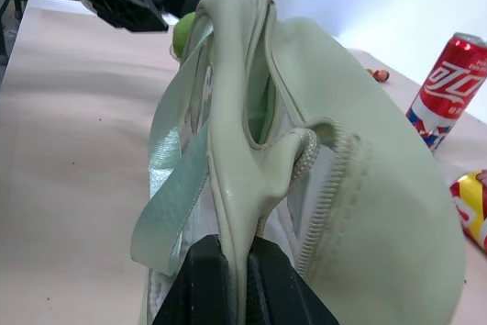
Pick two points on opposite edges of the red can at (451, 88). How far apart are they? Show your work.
True size ≈ 5.8 cm
Edge pixels: (429, 73), (469, 101)
Apparent size = sqrt((469 - 429)^2 + (101 - 73)^2) = 49 px
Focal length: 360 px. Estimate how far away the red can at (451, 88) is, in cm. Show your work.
Depth = focal length * true size / apparent size = 360 * 5.8 / 49 = 42.6 cm
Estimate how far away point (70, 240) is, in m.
0.25
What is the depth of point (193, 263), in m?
0.07
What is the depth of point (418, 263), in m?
0.09
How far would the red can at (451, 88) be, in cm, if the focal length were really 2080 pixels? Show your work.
Depth = focal length * true size / apparent size = 2080 * 5.8 / 49 = 246.2 cm
